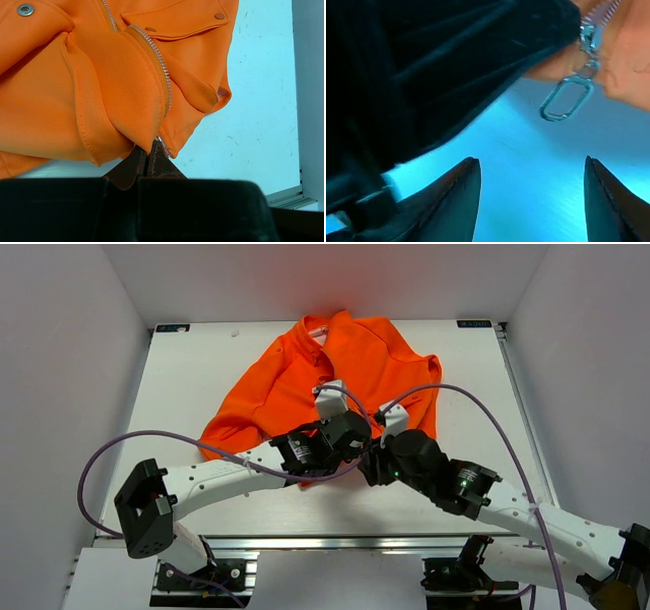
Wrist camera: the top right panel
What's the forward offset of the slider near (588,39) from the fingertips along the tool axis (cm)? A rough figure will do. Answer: about 4 centimetres
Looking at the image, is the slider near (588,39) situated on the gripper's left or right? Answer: right
